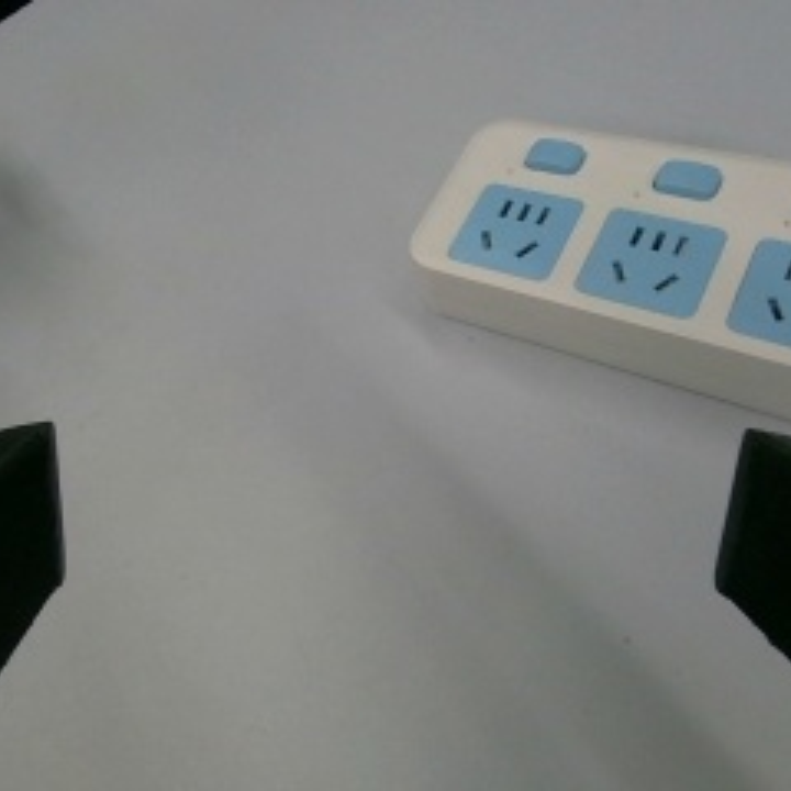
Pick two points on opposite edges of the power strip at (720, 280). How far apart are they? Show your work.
Real span ≈ 7.3 cm
Opposite edges: (703, 391), (740, 157)
Apparent span = sqrt((740 - 703)^2 + (391 - 157)^2) = 237 px
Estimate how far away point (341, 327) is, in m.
0.266
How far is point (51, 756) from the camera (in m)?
0.220
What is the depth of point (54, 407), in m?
0.291
